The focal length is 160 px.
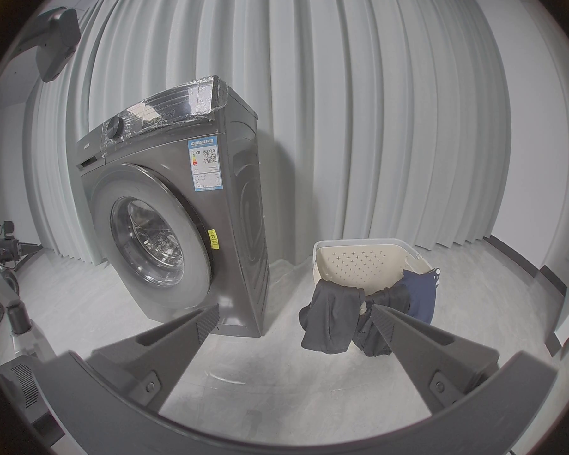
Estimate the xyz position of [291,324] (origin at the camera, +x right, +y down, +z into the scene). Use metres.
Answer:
(0.027, 0.418, 0.651)

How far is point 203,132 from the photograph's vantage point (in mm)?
276

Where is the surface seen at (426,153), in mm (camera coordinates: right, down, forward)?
(826, -430, 708)

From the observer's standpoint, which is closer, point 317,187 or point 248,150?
point 248,150

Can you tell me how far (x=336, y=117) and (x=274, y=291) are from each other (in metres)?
0.923

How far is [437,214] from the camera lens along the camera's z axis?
877mm

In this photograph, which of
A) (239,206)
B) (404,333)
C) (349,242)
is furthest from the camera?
(349,242)

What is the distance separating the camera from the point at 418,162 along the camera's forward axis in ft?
2.490

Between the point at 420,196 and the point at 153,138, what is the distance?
1.244 m

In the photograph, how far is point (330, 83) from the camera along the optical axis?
609mm

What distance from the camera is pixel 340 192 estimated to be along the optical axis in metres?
0.802

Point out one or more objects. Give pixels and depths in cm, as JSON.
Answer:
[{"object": "clothes", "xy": [360, 314], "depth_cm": 38.2}, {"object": "basket", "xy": [367, 264], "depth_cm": 62.6}]

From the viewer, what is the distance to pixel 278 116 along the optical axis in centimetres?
70.4

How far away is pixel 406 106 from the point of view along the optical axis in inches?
23.71

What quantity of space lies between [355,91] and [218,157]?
2.679 ft

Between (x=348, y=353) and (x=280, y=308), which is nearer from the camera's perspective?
(x=348, y=353)

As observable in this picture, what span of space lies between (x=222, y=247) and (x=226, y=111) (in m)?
0.310

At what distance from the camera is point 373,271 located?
63.9 cm
